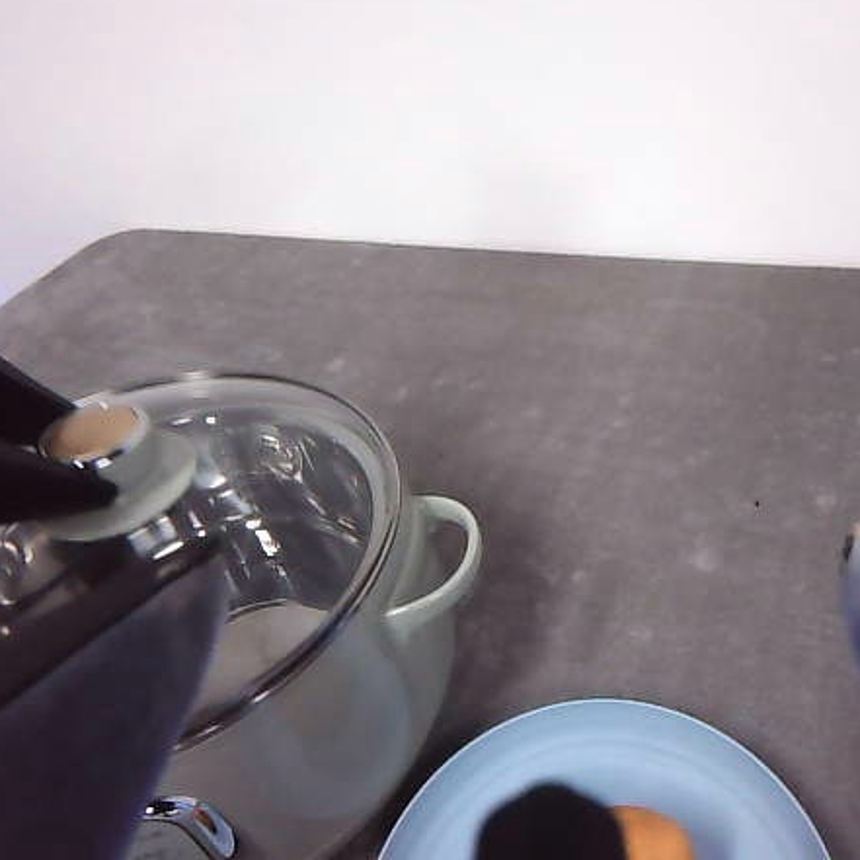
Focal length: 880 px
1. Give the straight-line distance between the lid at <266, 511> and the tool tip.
40.3 cm
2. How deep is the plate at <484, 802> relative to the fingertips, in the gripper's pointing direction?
20.4 cm
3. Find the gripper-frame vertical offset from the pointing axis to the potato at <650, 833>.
22.1 cm down
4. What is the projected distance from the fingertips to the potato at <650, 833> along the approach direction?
15.0 cm
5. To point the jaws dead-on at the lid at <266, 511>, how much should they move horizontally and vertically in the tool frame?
15.3 cm to the left, 17.5 cm down
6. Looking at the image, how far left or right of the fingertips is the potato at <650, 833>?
4.6 cm to the right
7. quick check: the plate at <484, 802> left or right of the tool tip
left
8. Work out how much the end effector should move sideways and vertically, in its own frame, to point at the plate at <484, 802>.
2.4 cm to the left, 26.1 cm down
